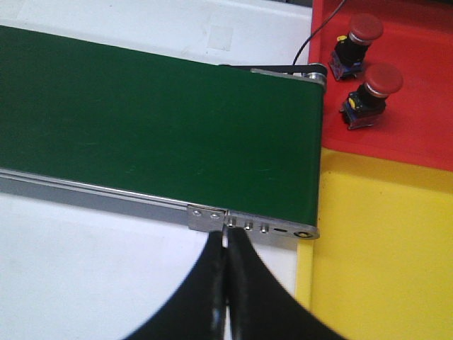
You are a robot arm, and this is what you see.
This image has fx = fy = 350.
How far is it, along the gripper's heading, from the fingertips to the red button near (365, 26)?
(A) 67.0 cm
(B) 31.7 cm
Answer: (B)
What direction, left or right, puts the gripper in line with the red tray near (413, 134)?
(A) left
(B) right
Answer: (B)
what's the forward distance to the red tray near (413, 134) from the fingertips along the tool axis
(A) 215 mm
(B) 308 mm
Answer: (B)
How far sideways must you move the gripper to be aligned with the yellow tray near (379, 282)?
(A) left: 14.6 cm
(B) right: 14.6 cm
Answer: (B)
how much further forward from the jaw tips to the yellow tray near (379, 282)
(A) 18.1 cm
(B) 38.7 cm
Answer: (A)
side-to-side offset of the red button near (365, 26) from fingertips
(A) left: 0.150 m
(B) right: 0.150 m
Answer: (B)
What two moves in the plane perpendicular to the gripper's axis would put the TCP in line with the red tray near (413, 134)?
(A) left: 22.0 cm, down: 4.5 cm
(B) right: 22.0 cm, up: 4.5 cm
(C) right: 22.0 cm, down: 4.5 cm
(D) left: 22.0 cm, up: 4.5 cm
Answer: (C)
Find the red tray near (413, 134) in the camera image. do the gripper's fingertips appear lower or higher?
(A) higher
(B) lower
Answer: (B)
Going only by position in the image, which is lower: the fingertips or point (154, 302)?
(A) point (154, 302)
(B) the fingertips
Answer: (A)
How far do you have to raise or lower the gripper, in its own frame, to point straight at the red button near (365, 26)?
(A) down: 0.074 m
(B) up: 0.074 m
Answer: (B)
